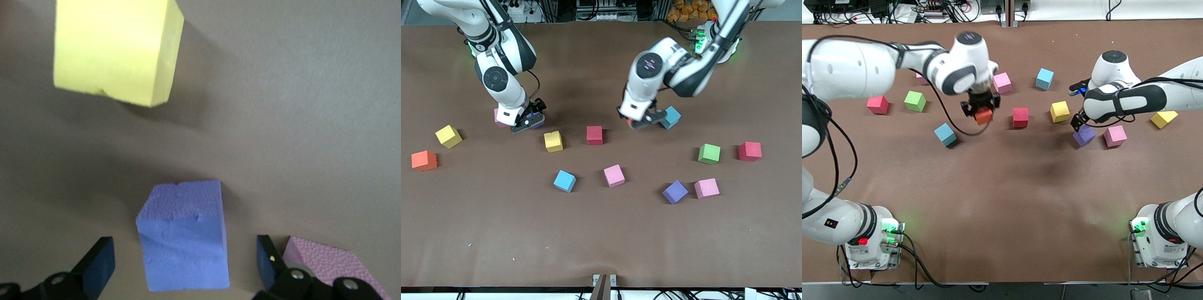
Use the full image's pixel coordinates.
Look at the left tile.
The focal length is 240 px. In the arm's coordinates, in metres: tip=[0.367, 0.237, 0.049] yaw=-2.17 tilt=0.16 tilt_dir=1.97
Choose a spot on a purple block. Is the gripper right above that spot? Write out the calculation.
Purple block: pixel (183, 241)
Spot straight below the gripper: (185, 238)
Error right in the picture: about 0.000 m
Error up in the picture: about 0.006 m
Picture right, in the arm's axes = (cos(yaw), sin(yaw)) = (cos(-2.17), sin(-2.17)) = (-0.564, -0.826)
Picture up, in the arm's axes = (-sin(yaw), cos(yaw)) = (0.826, -0.564)
Move = error right * picture right + error up * picture up = 0.000 * (-0.564, -0.826) + 0.006 * (0.826, -0.564) = (0.005, -0.003) m
Goal = tip + move = (0.367, 0.237) + (0.005, -0.003) = (0.372, 0.234) m
Distance to move = sqrt(0.005^2 + (-0.003)^2) = 0.006 m
Lined up (within 0.02 m)? 0.006 < 0.02, so yes
